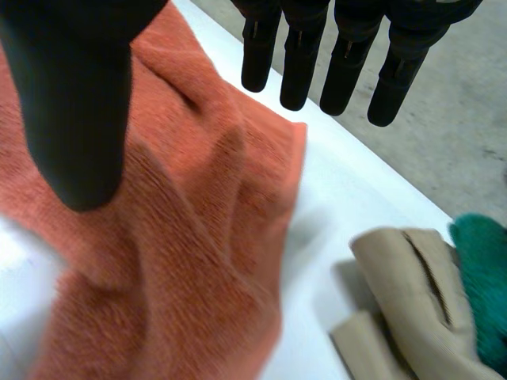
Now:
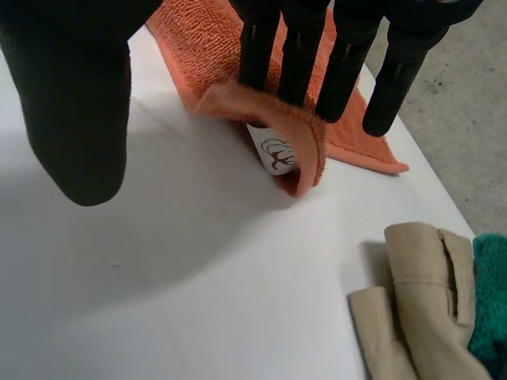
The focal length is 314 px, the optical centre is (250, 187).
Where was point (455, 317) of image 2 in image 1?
[448, 324]
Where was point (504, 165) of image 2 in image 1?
[454, 146]
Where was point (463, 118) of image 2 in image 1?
[402, 113]
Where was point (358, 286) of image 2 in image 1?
[341, 317]
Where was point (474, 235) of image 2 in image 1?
[453, 220]
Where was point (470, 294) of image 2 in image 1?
[458, 291]
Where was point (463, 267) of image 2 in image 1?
[440, 264]
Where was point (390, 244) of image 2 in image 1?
[360, 259]
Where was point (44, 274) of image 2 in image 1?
out of view
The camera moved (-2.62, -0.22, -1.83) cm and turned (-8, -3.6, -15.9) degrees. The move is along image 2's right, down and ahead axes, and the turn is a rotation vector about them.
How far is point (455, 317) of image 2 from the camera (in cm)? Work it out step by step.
In image 1: (448, 324)
Lens distortion: small
With the camera's turn undone = (448, 324) rotated by (8, 3.6, 15.9) degrees = (424, 328)
Parallax in x = 424 - 455 = -31 px
Pixels from centre = 424 - 250 = 174 px
Depth = (focal length * move right - pixels from centre * move ahead) / parallax = (314 * (-2.62) - 174 * (-1.83)) / (-31) = (-822.68 - (-318.42)) / (-31) = -504.26 / (-31) = 16.3 cm
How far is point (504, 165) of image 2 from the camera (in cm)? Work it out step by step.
In image 1: (454, 146)
Lens distortion: small
With the camera's turn undone = (454, 146) rotated by (8, 3.6, 15.9) degrees = (497, 163)
Parallax in x = 497 - 504 = -7 px, too small to triangulate
Estimated depth ≈ 46.7 cm
